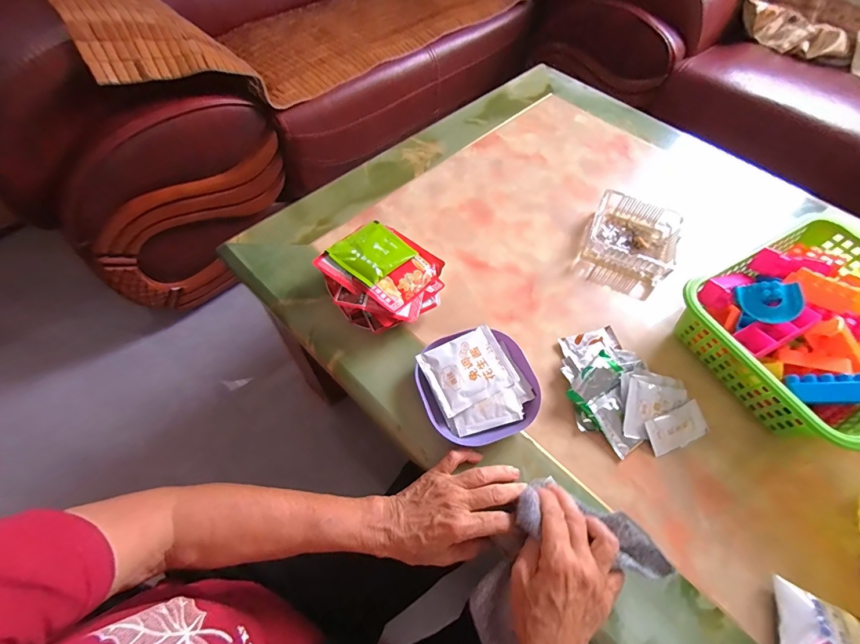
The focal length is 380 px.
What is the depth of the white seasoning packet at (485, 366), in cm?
43.3
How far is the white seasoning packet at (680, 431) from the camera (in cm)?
42.1
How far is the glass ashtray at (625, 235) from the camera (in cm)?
55.6
